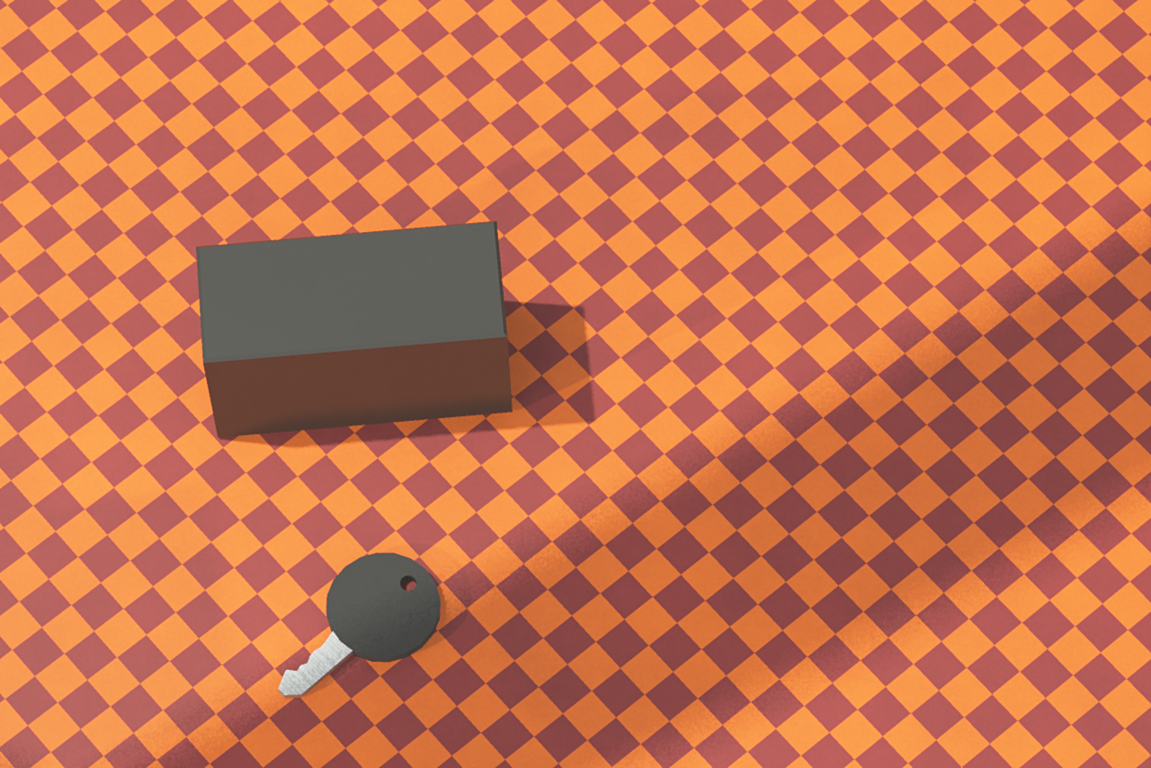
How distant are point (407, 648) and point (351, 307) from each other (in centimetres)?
8.2

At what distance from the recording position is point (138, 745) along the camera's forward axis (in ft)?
3.589

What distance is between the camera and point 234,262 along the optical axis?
110.1 centimetres

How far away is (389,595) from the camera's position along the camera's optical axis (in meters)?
1.106

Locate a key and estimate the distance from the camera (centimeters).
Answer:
(370, 618), 110.4 centimeters

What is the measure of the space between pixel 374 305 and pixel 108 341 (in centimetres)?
8.1

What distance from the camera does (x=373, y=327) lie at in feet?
3.585

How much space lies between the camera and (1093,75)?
1168mm

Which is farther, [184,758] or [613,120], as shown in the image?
[613,120]

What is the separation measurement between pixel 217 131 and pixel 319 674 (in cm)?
15.1

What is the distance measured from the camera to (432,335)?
109.2 centimetres

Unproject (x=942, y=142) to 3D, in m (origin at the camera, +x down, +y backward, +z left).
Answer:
(-0.060, -1.161, -0.092)

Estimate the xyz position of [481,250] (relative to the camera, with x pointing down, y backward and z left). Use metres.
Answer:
(-0.032, -1.101, 0.022)

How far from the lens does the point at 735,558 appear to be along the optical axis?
1.112m

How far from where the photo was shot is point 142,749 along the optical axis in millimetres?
1093

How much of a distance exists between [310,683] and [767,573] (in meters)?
0.112

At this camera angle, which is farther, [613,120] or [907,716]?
[613,120]
